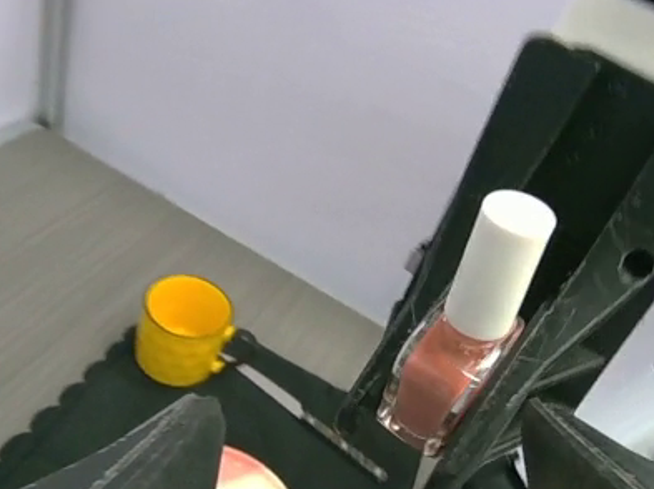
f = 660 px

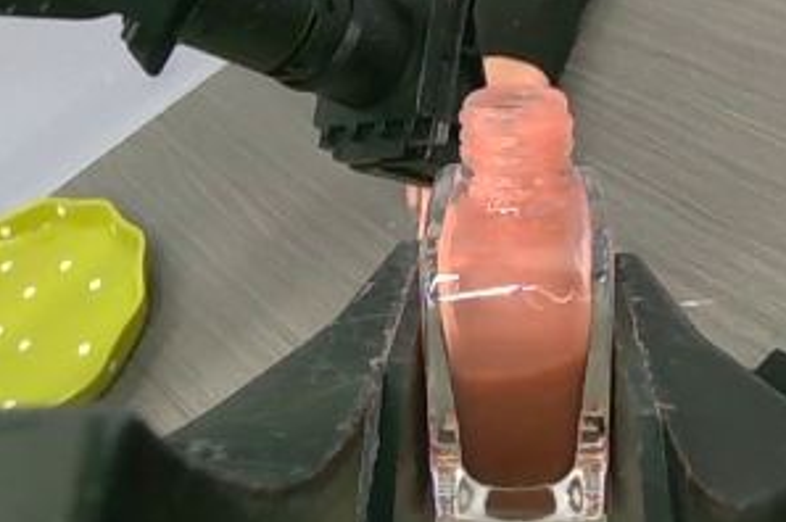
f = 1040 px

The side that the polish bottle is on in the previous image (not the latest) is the right.
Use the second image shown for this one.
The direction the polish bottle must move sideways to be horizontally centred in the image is left.
